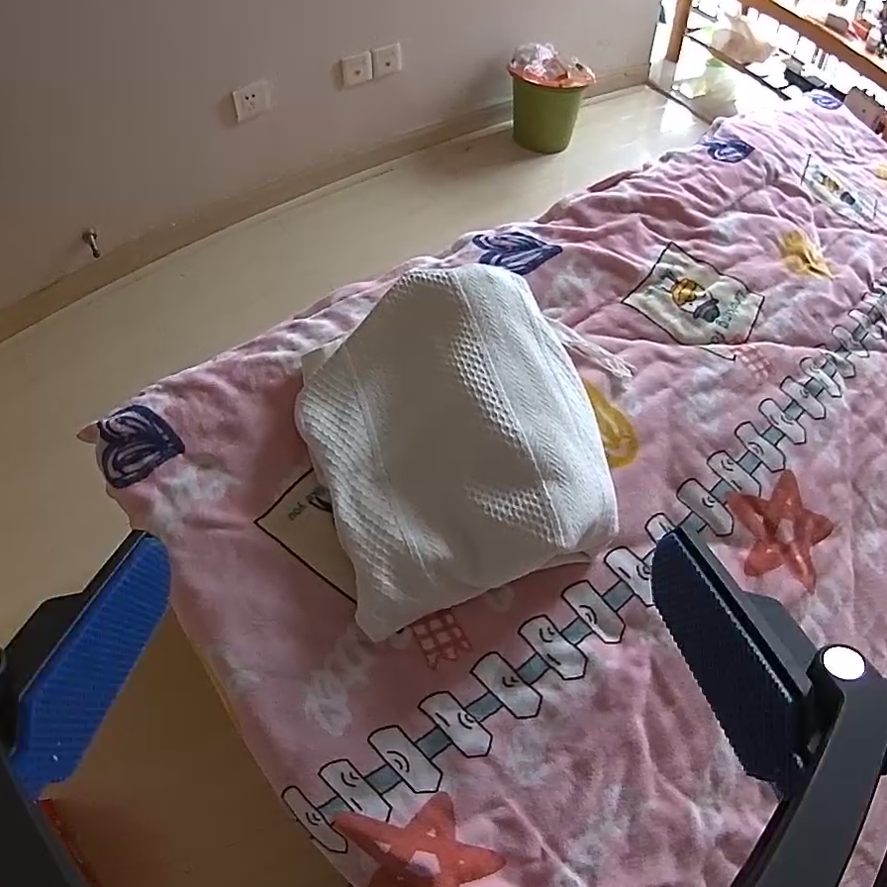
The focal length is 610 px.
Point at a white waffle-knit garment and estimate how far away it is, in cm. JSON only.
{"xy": [459, 443], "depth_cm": 59.8}
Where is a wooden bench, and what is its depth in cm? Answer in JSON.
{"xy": [810, 30], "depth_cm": 153.4}
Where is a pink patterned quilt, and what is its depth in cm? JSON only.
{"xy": [842, 401], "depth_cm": 70.8}
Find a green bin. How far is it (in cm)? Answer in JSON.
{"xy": [545, 104], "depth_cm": 160.1}
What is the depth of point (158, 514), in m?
0.63
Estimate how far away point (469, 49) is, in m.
1.59
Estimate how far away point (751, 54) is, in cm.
189.5
